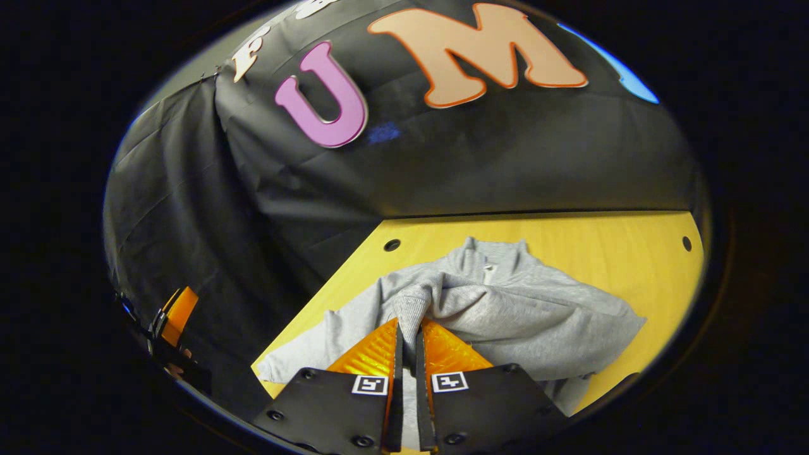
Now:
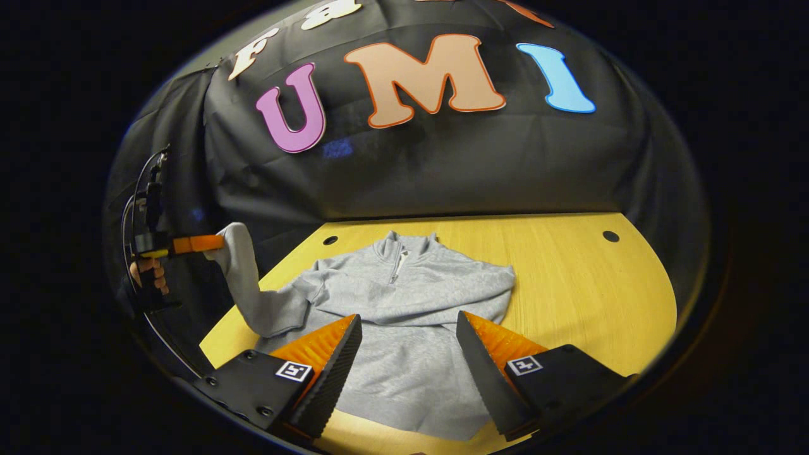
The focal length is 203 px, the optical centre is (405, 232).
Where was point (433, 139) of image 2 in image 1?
[515, 121]
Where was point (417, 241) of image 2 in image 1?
[501, 249]
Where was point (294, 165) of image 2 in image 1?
[337, 161]
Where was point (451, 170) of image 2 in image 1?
[538, 160]
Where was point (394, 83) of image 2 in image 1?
[449, 51]
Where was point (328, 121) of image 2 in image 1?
[371, 105]
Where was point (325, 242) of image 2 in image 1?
[386, 248]
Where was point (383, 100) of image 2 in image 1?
[440, 72]
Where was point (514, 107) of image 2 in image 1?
[596, 86]
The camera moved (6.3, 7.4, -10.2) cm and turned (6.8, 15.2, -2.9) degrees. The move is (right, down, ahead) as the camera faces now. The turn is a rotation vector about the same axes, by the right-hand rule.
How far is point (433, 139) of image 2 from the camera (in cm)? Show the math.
Same point in image 1: (515, 121)
Lens distortion: too large to triangulate
Depth ≈ 48.1 cm
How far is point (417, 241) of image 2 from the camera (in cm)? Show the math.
Same point in image 1: (501, 249)
Lens distortion: too large to triangulate
Depth ≈ 49.3 cm
